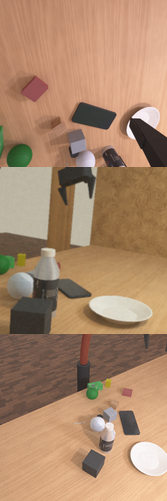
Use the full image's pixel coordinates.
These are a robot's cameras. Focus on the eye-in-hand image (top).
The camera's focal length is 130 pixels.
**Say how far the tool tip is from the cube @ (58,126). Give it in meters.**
Distance is 0.289 m.

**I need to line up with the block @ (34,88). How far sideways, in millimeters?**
Estimate: 100 mm to the left.

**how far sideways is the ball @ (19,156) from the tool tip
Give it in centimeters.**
Approximately 14.7 cm to the left.

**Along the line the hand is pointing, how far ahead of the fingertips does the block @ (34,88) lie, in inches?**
The block @ (34,88): 8.4 in.

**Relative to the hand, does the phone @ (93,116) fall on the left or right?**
Easy: right.

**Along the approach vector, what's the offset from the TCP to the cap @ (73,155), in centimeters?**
24.5 cm.

